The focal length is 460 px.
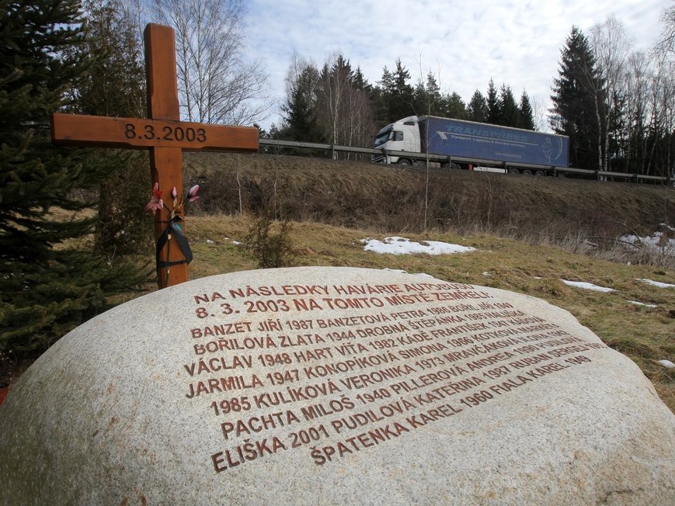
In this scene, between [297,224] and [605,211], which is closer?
[297,224]

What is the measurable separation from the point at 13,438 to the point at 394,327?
5.24 ft

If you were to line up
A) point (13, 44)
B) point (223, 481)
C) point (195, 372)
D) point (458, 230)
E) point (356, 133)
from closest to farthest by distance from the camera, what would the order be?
point (223, 481), point (195, 372), point (13, 44), point (458, 230), point (356, 133)

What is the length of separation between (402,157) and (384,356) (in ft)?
68.1

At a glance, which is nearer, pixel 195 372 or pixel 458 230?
pixel 195 372

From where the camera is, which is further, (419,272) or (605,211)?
(605,211)

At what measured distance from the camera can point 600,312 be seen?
5.91 metres

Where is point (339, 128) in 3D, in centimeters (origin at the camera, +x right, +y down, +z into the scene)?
(18, -936, 3419)

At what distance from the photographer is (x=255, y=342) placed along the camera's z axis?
187 centimetres

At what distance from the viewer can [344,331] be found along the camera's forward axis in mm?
2082

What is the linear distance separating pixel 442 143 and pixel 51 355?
23453 millimetres

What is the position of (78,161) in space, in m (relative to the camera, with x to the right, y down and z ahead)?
(-2.19, -0.77, 3.87)

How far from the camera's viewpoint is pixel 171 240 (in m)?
3.53

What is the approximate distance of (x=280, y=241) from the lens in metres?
6.47

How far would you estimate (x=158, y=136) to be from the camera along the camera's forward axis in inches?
141

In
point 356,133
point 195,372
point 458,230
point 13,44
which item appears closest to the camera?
point 195,372

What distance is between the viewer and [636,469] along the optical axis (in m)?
1.71

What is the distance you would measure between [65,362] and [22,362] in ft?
9.51

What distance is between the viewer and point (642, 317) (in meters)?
5.80

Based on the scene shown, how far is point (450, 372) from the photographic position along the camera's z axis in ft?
6.68

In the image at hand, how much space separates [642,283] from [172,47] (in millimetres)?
8098

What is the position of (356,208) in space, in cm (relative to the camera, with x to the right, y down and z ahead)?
(71, -171, 1740)

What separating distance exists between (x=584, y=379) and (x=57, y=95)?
415cm
